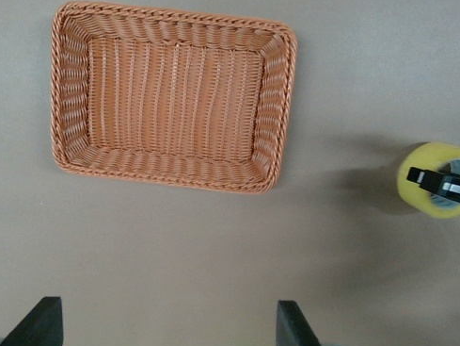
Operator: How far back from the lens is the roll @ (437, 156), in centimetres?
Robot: About 52.7 cm.
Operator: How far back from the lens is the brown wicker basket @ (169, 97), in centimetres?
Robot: About 57.8 cm.
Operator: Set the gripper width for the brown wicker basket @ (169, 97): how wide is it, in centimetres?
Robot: About 24.3 cm.
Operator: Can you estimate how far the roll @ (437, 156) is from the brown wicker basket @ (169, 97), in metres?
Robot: Estimated: 0.409 m.
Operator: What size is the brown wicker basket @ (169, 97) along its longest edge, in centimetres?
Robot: 34.1 cm, roughly.
